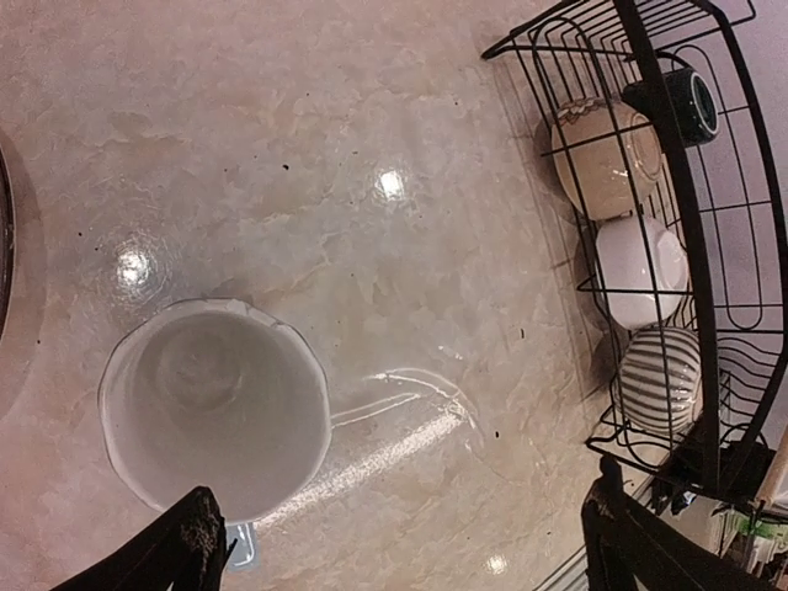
Which vertical edge of the picture, right or left, is furthest from the white bowl at 622,243?
=> left
To centre the white bowl at 622,243 in the frame, would a right or left pan of the camera help?
=> right
